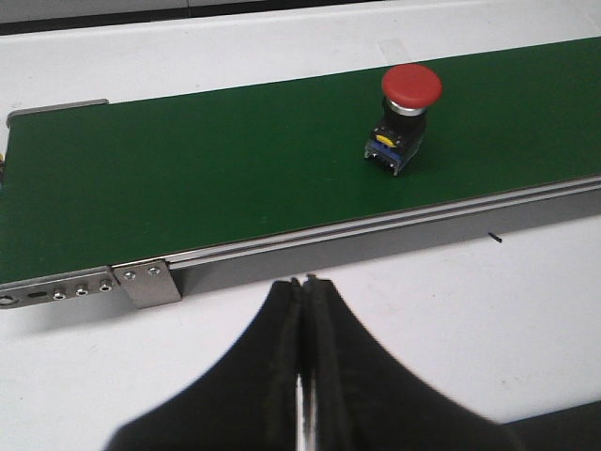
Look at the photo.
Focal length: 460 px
**Camera distance of point [130, 59]? Roughly is fine.**
509 mm

**Camera distance of point [213, 85]? Roughly is fine.**
493 mm

**Camera distance of point [160, 388]? Roughly is fine.**
324 mm

**Camera distance of point [387, 328]? Roughly is fine.**
354 mm

**Camera distance of point [331, 116]? Roughly is fine.**
379 mm

**Camera distance of point [534, 370]? Roughly is fine.**
340 mm

**Can you tell how far point [557, 193] is from the camera? Roughly is fine.**
363 mm

